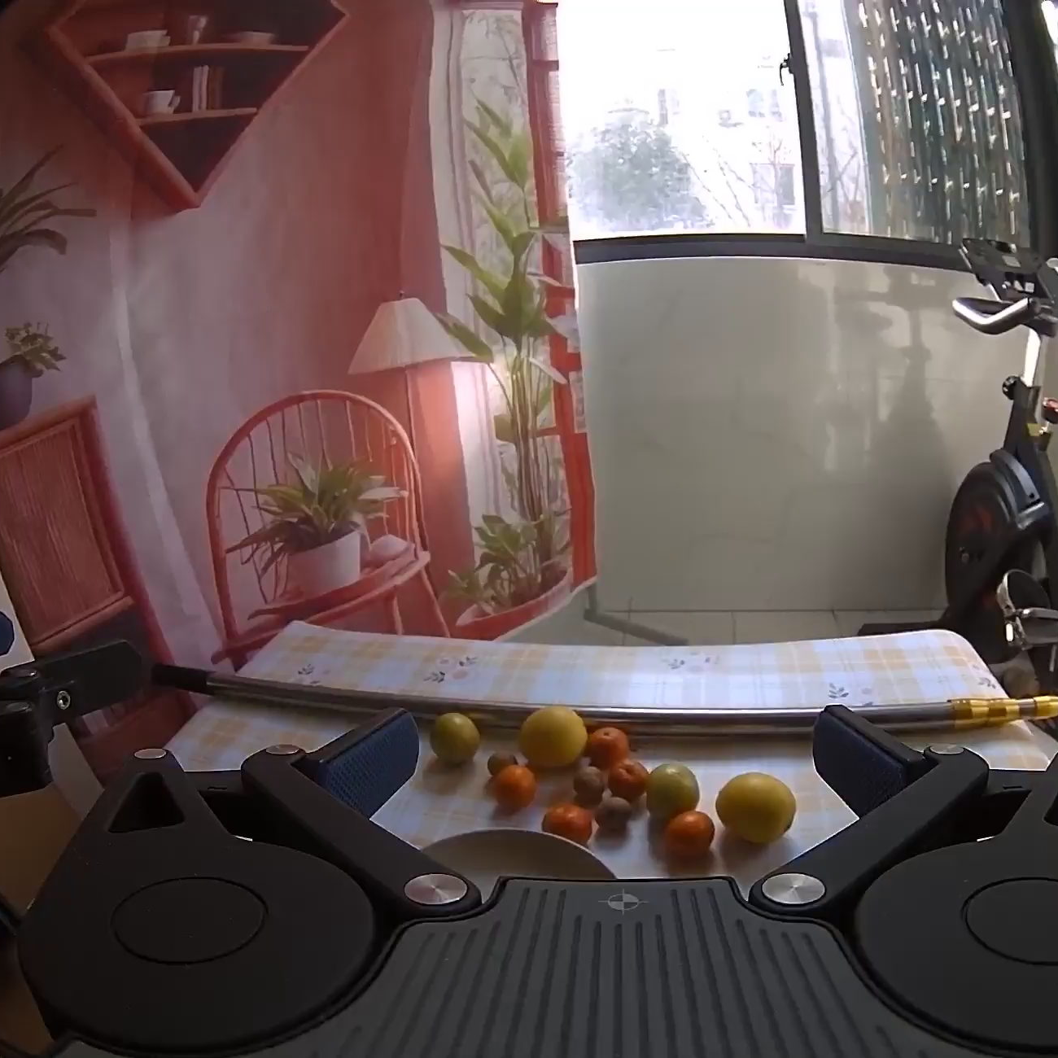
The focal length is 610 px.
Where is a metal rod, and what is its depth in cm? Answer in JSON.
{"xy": [644, 712], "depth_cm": 55.9}
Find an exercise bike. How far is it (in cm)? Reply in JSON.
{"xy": [1010, 522], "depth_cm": 107.4}
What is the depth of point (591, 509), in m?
1.492
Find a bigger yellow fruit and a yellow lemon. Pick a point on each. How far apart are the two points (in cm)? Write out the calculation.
Bigger yellow fruit: pixel (553, 737), depth ≈ 51.8 cm
Yellow lemon: pixel (756, 805), depth ≈ 42.2 cm
Difference in the image plane ≈ 16.2 cm
Depth difference = 51.8 - 42.2 = 9.6 cm
Distance = √(difference in the image plane² + depth difference²) = √(16.2² + 9.6²) = 18.8 cm
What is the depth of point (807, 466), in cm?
155.4
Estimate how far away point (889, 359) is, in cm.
141.2
